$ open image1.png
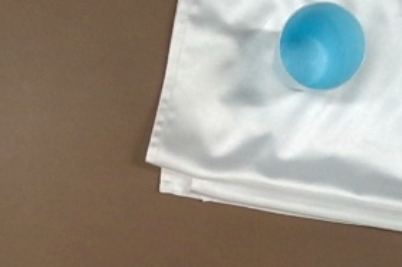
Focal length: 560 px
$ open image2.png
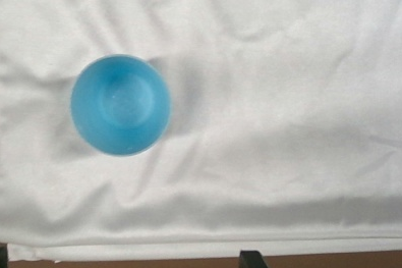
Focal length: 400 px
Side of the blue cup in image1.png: right.
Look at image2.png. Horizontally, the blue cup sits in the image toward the left.
